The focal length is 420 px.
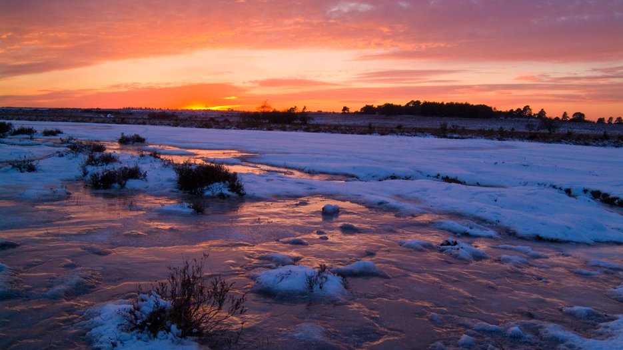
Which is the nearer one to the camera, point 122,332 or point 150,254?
point 122,332

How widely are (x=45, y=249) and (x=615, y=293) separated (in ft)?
23.9

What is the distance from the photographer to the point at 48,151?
1573cm

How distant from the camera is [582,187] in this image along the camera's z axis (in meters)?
12.2

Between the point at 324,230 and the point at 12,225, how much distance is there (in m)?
4.95

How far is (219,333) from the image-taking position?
3.74 metres

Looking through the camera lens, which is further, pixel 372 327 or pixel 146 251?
pixel 146 251

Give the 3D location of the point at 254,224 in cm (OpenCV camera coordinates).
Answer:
(-103, 88, 760)

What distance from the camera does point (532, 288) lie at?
208 inches

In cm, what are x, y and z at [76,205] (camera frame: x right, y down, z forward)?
(-457, 59, 824)

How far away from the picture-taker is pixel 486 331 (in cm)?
407

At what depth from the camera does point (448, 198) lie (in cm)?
1026

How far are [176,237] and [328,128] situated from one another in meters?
33.9

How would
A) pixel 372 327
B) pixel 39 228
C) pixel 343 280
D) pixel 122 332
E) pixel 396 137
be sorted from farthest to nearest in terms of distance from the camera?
pixel 396 137 > pixel 39 228 > pixel 343 280 > pixel 372 327 > pixel 122 332

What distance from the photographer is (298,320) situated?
4109 millimetres

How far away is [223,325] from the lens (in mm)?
3879

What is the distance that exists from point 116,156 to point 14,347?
39.6ft

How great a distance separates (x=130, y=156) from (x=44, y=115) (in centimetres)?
5683

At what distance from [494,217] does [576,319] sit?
177 inches

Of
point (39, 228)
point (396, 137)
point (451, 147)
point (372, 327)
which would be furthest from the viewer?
point (396, 137)

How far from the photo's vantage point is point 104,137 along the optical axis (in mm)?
25562

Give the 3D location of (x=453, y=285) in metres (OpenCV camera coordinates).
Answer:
(1.74, 1.35, 5.21)

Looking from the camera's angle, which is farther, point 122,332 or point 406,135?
point 406,135
